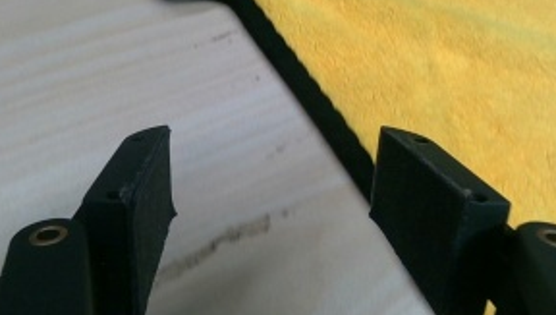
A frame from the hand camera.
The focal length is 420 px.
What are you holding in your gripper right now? Nothing, it's empty.
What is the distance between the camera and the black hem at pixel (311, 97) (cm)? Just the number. 17.6
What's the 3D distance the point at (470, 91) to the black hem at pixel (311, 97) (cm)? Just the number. 7.3
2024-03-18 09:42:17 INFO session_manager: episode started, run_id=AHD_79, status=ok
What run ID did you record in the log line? AHD_79
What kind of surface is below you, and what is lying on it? It is a pale, streaky surface with some dark smudges, and a fuzzy yellow cloth with a black edge lies on it.
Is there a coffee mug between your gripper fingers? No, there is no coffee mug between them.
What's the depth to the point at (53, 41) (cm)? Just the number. 16.5
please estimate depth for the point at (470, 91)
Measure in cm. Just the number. 19.3
